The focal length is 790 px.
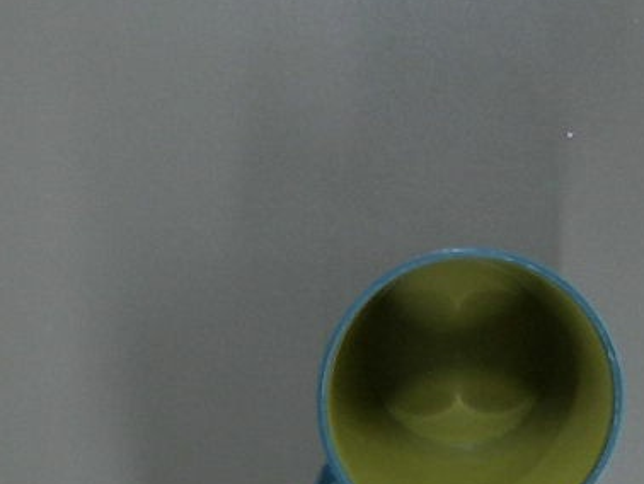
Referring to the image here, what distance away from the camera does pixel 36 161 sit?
33.6cm

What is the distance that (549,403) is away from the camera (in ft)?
0.981

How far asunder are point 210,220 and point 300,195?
3.9cm

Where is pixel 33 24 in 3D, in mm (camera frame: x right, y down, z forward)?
(-119, -90, 336)

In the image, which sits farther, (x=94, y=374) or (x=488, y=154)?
(x=94, y=374)

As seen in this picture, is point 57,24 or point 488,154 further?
point 57,24

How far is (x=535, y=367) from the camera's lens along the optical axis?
305 mm

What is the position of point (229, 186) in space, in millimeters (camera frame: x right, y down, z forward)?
(-38, -23, 325)

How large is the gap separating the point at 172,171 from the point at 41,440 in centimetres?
12.6

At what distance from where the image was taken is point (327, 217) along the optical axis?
31.9 cm

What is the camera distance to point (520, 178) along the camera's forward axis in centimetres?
30.8

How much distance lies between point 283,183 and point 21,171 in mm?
111

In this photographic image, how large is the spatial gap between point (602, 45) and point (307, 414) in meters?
0.189

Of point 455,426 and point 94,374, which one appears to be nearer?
point 455,426

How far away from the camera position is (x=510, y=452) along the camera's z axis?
11.65 inches

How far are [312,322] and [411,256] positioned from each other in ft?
0.159

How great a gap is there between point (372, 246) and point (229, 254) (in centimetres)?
5.9

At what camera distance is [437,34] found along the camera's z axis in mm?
313

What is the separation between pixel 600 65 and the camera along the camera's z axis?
0.999 feet

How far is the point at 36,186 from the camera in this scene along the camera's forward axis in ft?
1.101

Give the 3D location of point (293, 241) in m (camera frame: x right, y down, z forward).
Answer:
(-0.011, 0.000, 0.321)
